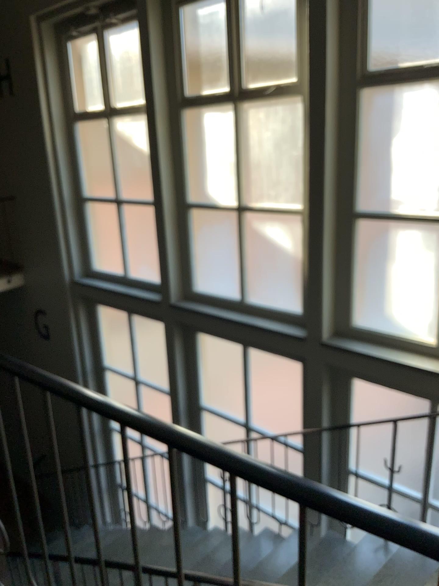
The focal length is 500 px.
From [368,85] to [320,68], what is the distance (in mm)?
326

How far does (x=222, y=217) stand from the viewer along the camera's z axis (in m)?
4.52

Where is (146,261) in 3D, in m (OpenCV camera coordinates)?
(-0.73, -0.30, 4.93)

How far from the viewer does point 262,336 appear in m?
4.08

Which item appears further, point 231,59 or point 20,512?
point 231,59

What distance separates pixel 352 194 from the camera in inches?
136

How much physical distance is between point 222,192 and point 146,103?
102 centimetres

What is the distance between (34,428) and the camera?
135cm

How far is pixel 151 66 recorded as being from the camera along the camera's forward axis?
4.25 m

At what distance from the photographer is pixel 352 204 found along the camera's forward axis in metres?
3.48

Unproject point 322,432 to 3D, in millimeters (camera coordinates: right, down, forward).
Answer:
(784, 1086, 3826)

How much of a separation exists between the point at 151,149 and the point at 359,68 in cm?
197

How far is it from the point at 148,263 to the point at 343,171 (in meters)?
2.23

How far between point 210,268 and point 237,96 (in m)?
1.54

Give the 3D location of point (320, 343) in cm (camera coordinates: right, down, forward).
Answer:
(74, 39, 369)

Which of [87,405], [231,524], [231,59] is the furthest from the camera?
[231,59]

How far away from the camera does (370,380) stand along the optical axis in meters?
3.48

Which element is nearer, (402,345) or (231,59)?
(402,345)

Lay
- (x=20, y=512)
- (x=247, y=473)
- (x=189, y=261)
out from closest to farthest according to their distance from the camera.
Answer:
1. (x=247, y=473)
2. (x=20, y=512)
3. (x=189, y=261)

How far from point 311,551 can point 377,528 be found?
324cm

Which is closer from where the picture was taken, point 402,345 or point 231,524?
point 231,524

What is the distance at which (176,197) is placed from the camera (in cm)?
451

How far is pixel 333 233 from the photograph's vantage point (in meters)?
3.52
